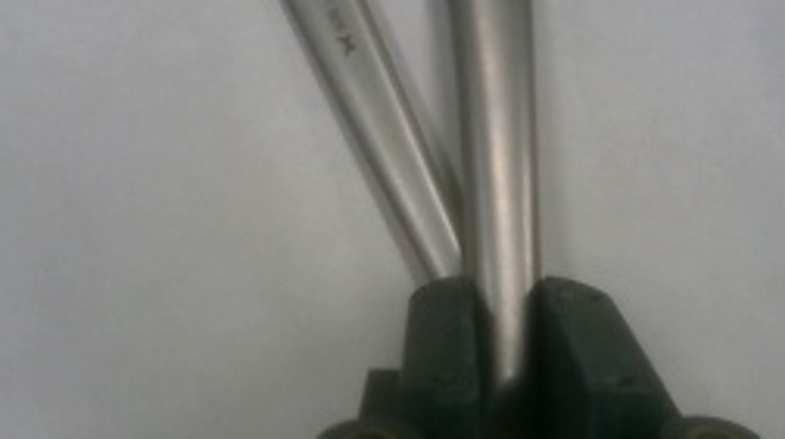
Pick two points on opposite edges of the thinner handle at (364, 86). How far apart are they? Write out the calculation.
Actual size: about 1.2 cm
Endpoints: (332, 102), (397, 72)
Apparent size = sqrt((397 - 332)^2 + (102 - 72)^2) = 72 px
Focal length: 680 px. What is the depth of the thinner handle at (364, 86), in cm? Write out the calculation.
Distance from the camera = focal length * actual size / apparent size = 680 * 1.2 / 72 = 11.3 cm
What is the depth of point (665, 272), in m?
0.119
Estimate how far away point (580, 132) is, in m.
0.120
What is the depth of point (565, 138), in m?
0.120
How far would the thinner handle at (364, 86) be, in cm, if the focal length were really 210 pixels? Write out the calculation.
Distance from the camera = focal length * actual size / apparent size = 210 * 1.2 / 72 = 3.5 cm
